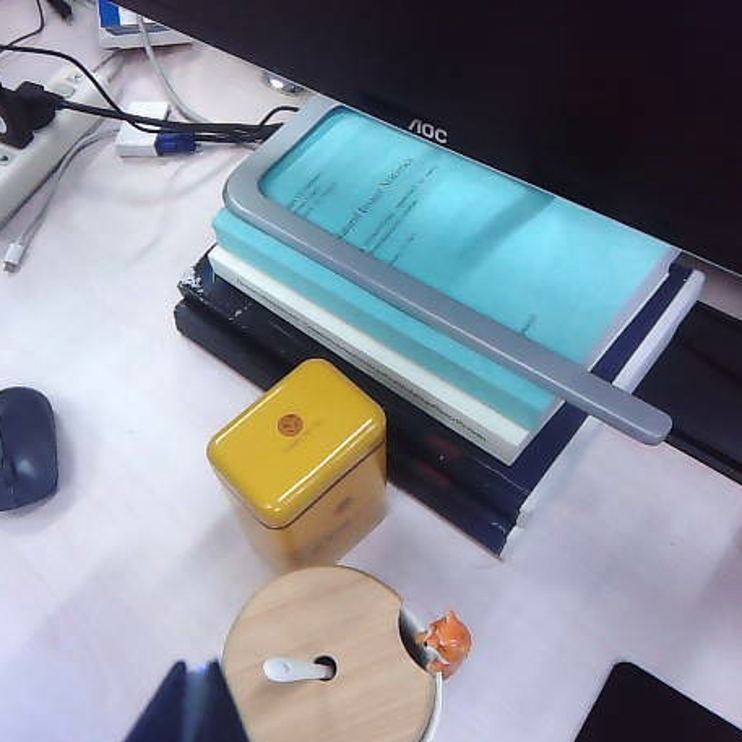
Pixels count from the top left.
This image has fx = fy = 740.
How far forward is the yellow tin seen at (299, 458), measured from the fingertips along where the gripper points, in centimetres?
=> About 23 centimetres.
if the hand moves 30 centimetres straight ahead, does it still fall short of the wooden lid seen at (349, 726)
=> no
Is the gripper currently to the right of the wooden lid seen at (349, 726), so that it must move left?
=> no
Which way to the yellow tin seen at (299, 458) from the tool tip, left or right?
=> It's right for the yellow tin seen at (299, 458).
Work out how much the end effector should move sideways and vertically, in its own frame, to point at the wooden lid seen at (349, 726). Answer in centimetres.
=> Aligning the claw with the wooden lid seen at (349, 726) in the gripper's frame takes 5 centimetres to the right and 24 centimetres down.
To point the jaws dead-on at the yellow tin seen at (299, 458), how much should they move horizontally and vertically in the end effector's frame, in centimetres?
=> It's 2 centimetres to the right and 14 centimetres down.
